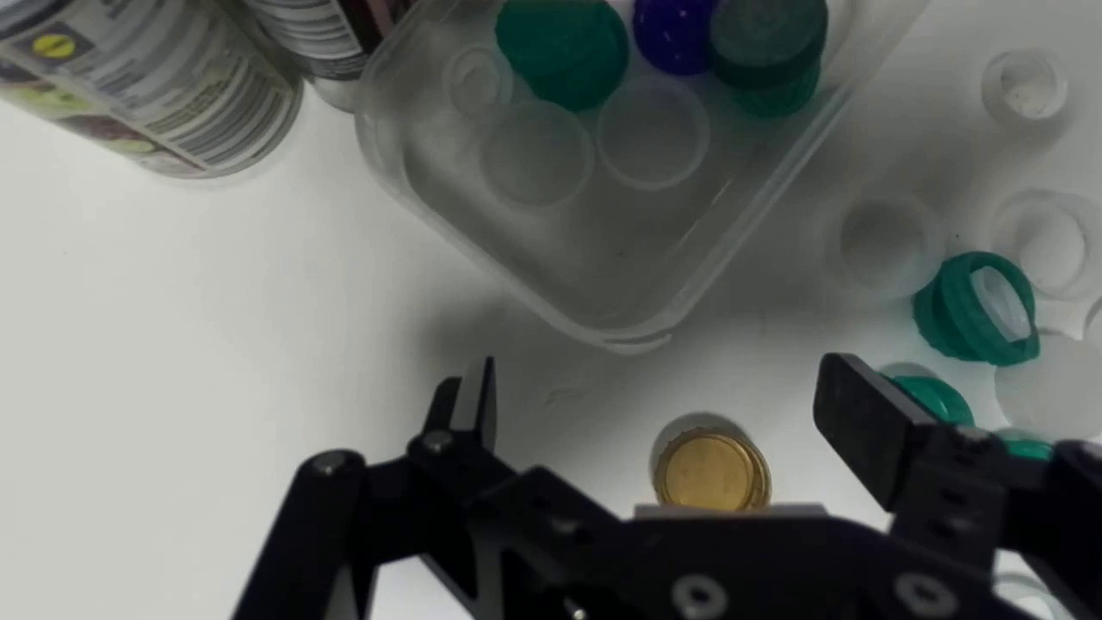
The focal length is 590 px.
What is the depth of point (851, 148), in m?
0.226
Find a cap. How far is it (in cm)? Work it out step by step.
Pixel: (713, 470)
Opposite edges: (656, 466), (768, 471)
Apparent size = sqrt((768 - 656)^2 + (471 - 466)^2) = 112 px
Actual size ≈ 4.1 cm
Distance from the camera = focal length * actual size / apparent size = 590 * 4.1 / 112 = 21.6 cm
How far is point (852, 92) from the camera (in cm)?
22.7
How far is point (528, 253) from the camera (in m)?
0.217
